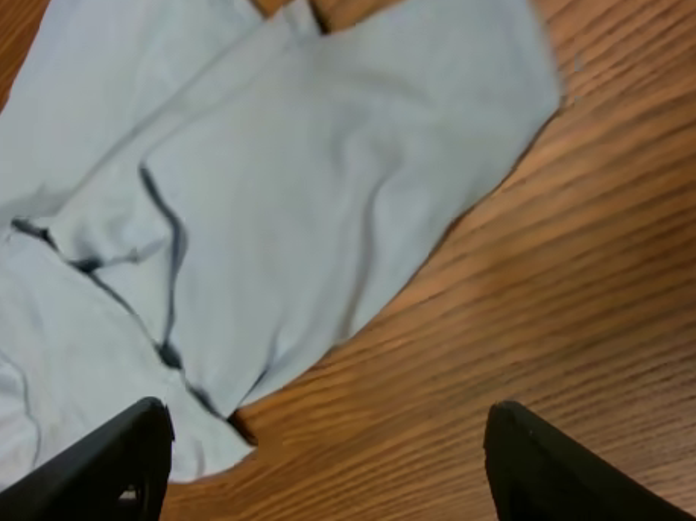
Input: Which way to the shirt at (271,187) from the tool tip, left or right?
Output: left
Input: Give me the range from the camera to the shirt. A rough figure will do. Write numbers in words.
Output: two hundred thirty-eight millimetres
